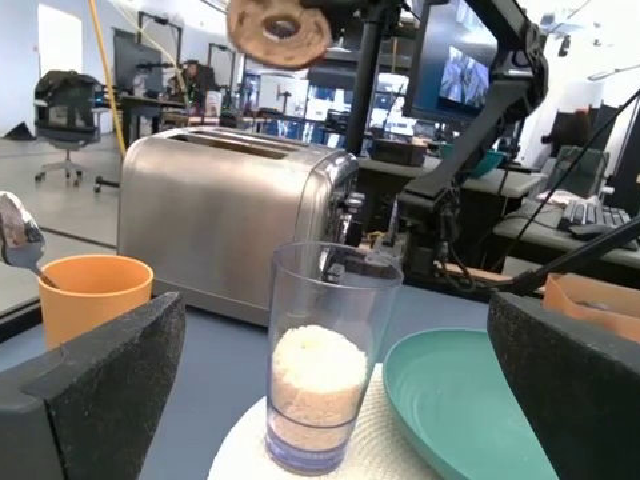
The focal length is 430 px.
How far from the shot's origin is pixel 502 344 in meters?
0.103

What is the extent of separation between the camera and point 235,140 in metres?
0.516

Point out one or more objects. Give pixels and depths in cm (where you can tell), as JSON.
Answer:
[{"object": "spoon", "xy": [8, 230], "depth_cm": 27.3}, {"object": "milk glass", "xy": [319, 360]}]

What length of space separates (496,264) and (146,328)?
1.018m

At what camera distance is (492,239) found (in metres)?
1.008

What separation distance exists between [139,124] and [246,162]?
347.6cm

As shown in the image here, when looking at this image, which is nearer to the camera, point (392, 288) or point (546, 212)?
point (392, 288)

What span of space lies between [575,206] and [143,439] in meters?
1.371

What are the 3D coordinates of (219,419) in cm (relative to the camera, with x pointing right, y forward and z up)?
(-8.1, 34.0, -14.4)

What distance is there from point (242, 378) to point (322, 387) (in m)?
0.142

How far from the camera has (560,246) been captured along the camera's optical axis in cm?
94.0

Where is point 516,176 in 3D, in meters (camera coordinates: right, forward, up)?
(0.524, 1.175, 0.169)

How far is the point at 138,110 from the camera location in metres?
3.447

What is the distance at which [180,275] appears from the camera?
1.578 feet

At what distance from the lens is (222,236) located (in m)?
0.460

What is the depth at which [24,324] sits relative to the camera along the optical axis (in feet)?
1.290

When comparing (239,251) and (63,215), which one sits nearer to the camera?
(239,251)

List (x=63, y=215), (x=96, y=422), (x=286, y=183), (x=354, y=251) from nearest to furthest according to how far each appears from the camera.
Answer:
(x=96, y=422)
(x=354, y=251)
(x=286, y=183)
(x=63, y=215)
